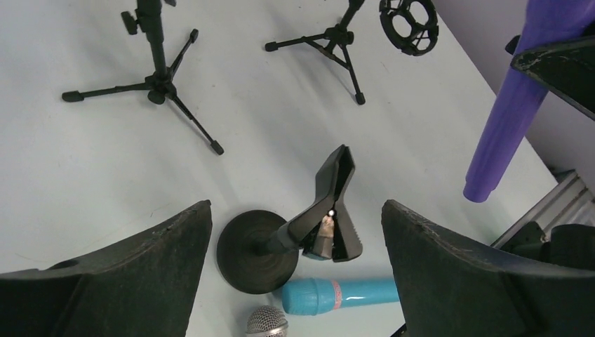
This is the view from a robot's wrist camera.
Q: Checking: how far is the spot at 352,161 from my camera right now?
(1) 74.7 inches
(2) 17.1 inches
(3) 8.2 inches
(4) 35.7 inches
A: 3
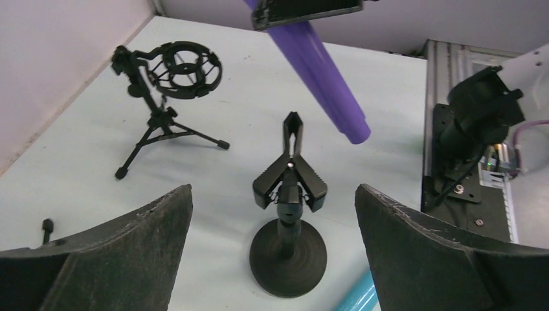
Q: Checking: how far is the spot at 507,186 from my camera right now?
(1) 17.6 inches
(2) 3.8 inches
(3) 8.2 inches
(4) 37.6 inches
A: 1
